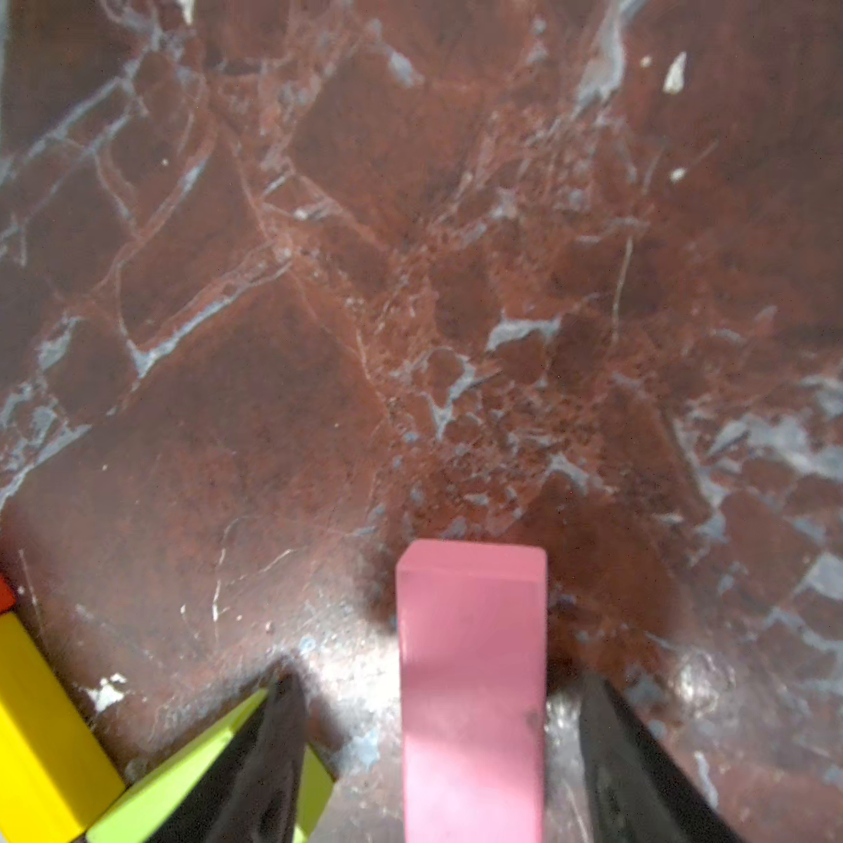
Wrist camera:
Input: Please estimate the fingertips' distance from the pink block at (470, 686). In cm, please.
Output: The fingertips are 0.6 cm from the pink block at (470, 686).
